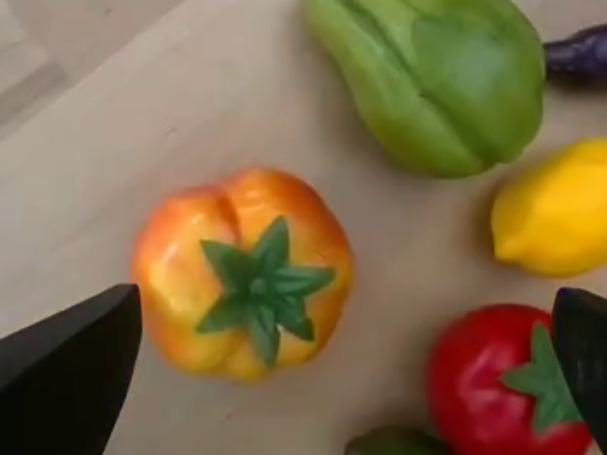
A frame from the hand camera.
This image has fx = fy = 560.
In the camera view, does sliding the red tomato @ <507, 389> away from the orange-and-yellow tomato @ <240, 270> mean moving it right or left? -> Right.
If the orange-and-yellow tomato @ <240, 270> is pushed straight away from the red tomato @ <507, 389>, which way does the orange-and-yellow tomato @ <240, 270> slide in the image, right or left? -> Left.
With y measured upward from the image's bottom edge, is the y of the lemon @ <567, 204> less than the y of the wrinkled green squash @ <432, 54>? -> Yes.
To crop away whatever lies beyond the lemon @ <567, 204>, on the side opposite the wrinkled green squash @ <432, 54>, which edge of the image would you trim, left or right? -> Right.
To centre the lemon @ <567, 204> by trimming the frame, which side should I trim, right or left? -> Left.
If each object's y is its pixel distance from the top edge of the image, which is nearer zero, the red tomato @ <507, 389> or the orange-and-yellow tomato @ <240, 270>? -> The orange-and-yellow tomato.
